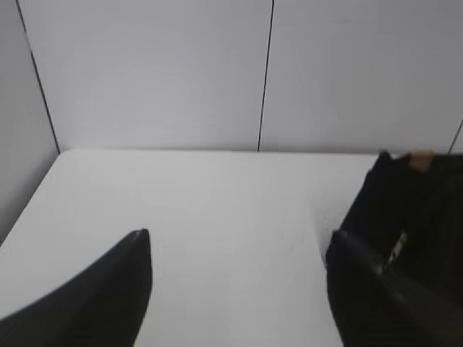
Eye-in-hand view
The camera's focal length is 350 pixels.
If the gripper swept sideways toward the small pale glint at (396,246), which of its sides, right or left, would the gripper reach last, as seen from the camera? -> Right.
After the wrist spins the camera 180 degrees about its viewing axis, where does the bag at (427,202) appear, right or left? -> Left.
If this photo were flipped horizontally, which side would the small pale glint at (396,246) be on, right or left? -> Left.
